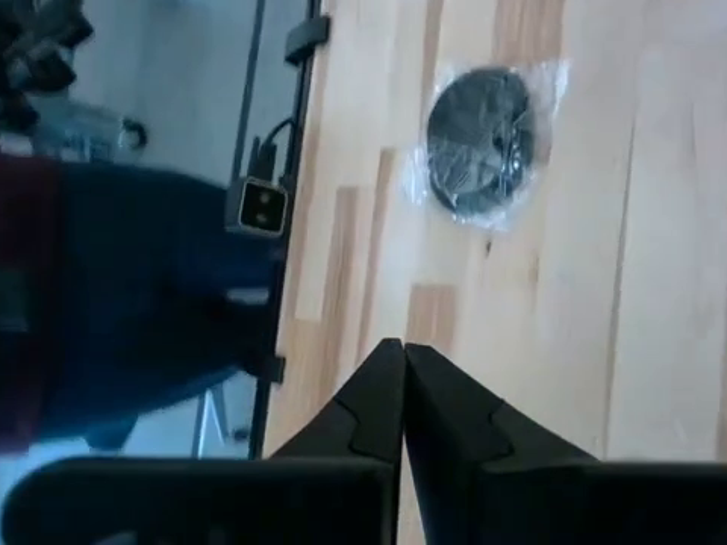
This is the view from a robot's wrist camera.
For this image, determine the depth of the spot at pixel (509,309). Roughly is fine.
It's about 29 centimeters away.

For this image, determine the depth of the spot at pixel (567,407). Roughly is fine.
It's about 26 centimeters away.

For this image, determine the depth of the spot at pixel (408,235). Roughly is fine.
It's about 35 centimeters away.

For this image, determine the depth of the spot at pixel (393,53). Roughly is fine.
It's about 38 centimeters away.

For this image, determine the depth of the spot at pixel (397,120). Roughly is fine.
It's about 37 centimeters away.

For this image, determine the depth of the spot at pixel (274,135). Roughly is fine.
It's about 44 centimeters away.

